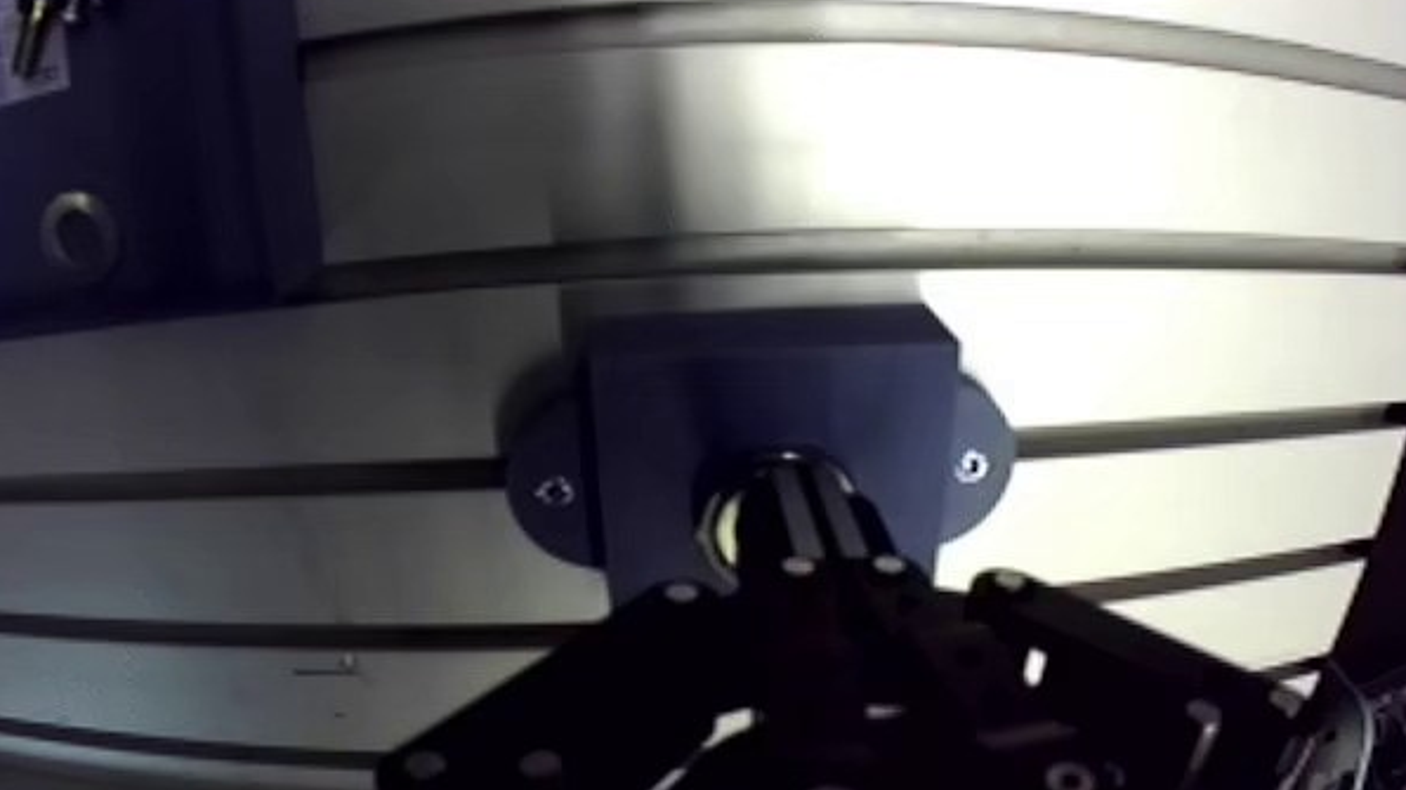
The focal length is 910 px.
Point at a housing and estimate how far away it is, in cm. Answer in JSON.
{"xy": [760, 385], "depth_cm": 17.6}
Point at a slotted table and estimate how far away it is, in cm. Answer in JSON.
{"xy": [826, 140], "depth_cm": 18.0}
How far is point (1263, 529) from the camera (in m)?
0.225
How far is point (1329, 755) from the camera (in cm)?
25.9
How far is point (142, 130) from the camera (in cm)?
16.8
